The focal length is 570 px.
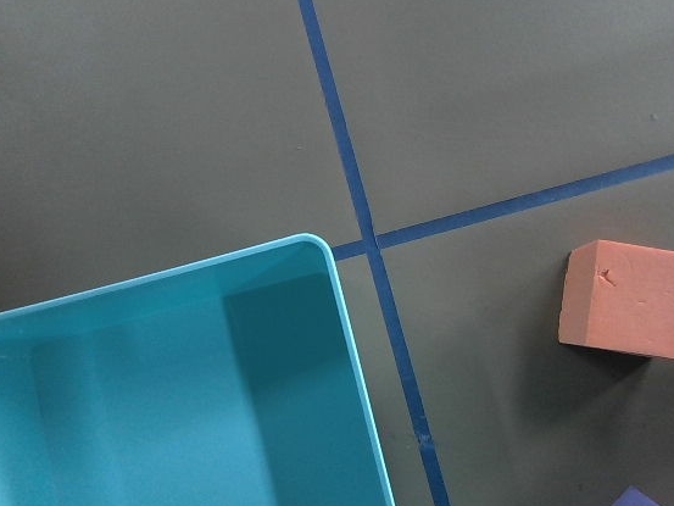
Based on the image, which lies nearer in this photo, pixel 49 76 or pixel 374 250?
pixel 374 250

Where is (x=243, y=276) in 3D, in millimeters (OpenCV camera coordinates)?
(-56, 14, 341)

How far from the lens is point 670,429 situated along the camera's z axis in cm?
35.9

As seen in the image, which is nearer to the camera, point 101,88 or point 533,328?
point 533,328

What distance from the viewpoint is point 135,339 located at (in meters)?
0.40

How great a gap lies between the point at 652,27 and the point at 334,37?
0.22 meters

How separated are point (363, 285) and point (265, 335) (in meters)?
0.08

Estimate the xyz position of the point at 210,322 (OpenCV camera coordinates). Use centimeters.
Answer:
(-8.8, 4.8, 39.6)

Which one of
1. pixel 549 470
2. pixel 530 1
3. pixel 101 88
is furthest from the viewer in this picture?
pixel 101 88

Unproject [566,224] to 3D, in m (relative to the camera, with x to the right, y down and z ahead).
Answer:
(0.155, -0.019, 0.379)

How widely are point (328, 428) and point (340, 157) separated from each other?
7.36 inches

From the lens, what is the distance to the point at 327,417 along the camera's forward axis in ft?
1.25

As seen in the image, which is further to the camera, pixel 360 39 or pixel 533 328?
pixel 360 39

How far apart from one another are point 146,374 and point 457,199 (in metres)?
0.25

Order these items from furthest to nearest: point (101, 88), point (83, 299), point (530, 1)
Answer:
point (101, 88)
point (530, 1)
point (83, 299)

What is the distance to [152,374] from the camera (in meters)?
0.40

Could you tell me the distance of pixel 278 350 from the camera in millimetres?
389

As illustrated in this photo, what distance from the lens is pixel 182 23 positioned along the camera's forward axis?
42.3 cm

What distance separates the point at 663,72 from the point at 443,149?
160 mm

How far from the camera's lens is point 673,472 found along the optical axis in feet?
1.17

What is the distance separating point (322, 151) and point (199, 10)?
0.14 meters

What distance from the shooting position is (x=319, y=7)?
16.29 inches

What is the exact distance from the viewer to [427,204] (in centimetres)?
39.1
